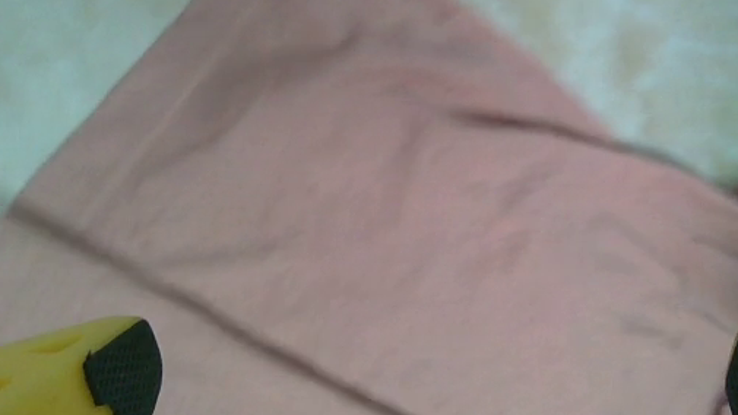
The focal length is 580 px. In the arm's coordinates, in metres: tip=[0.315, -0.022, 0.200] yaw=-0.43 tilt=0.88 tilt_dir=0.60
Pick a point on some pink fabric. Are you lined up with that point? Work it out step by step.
Pink fabric: at (364, 186)
Where the gripper would land, going straight down: (210, 314)
Offset right in the picture ≈ 0.070 m
Offset up in the picture ≈ 0.064 m
Picture right, in the arm's axes = (cos(yaw), sin(yaw)) = (cos(-0.43), sin(-0.43)) = (0.909, -0.417)
Picture up, in the arm's axes = (-sin(yaw), cos(yaw)) = (0.417, 0.909)
Move = offset right * picture right + offset up * picture up = 0.070 * (0.909, -0.417) + 0.064 * (0.417, 0.909) = (0.090, 0.029) m
Target = tip + move = (0.315, -0.022) + (0.090, 0.029) = (0.405, 0.007) m
Distance to move = sqrt(0.090^2 + 0.029^2) = 0.095 m
Lined up (within 0.02 m)? 0.095 >= 0.02, so no
